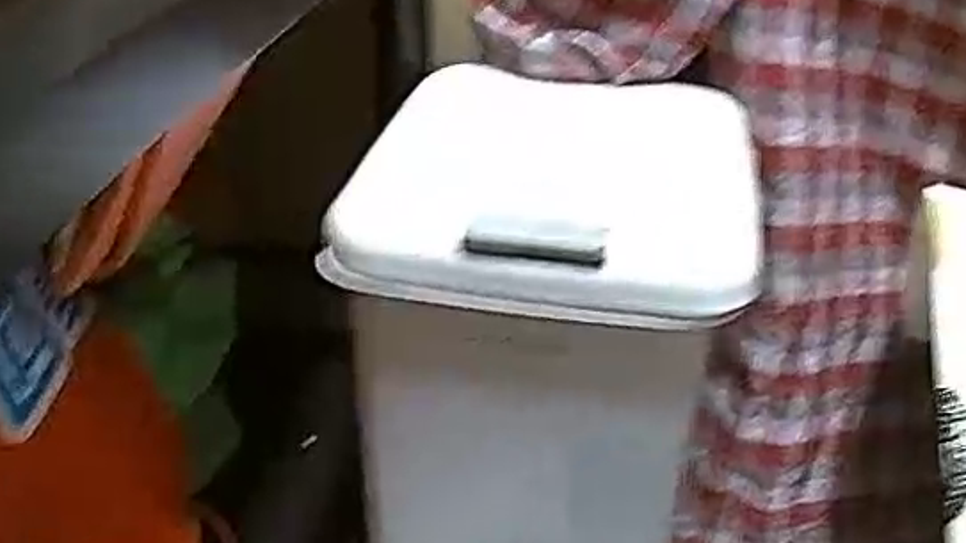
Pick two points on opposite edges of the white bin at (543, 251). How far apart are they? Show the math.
Real size ≈ 16.1 cm
Opposite edges: (353, 301), (708, 343)
Size in the image = √((708 − 353)² + (343 − 301)²) = 357 px
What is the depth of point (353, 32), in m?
0.646
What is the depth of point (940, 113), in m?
0.598
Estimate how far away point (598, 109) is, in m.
0.562
